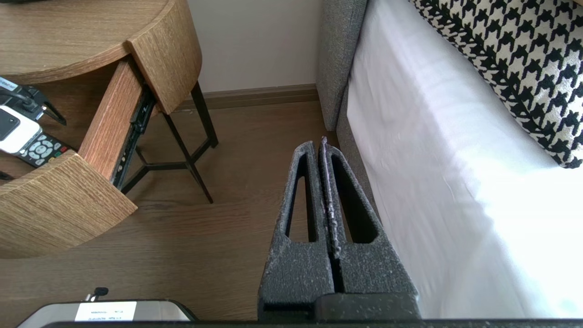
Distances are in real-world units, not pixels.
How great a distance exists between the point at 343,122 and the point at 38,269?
0.911 meters

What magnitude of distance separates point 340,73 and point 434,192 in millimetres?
404

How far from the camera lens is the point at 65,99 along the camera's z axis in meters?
0.482

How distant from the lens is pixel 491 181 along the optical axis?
285mm

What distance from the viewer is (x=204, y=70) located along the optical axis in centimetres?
94.5

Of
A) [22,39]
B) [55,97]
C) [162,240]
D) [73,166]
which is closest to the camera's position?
[73,166]

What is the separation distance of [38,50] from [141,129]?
0.531ft

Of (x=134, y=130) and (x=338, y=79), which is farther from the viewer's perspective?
(x=338, y=79)

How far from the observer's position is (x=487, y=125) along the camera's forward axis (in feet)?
1.001

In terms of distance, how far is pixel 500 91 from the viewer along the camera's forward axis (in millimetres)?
293

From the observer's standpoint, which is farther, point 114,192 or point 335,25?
point 335,25

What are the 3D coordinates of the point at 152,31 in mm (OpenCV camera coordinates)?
(-205, -194, 424)

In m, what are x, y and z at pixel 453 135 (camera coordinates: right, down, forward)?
(0.172, -0.033, 0.320)

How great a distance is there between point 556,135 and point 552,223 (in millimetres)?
77

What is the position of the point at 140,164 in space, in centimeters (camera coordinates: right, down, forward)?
(-48.2, -0.2, 92.3)

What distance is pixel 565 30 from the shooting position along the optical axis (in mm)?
256

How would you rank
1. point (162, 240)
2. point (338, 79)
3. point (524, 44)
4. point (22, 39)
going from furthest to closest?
point (162, 240), point (338, 79), point (22, 39), point (524, 44)

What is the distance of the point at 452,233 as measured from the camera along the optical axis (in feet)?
1.061

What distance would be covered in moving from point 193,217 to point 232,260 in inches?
6.98

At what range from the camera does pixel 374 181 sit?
542 millimetres

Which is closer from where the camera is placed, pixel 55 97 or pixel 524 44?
pixel 524 44

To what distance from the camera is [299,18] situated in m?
0.823

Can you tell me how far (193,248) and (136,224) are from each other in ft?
0.638
